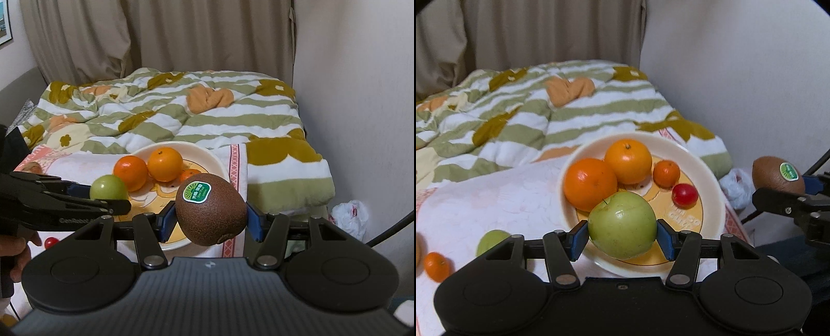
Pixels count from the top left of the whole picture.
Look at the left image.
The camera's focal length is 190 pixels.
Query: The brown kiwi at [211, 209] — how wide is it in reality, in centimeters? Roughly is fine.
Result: 5
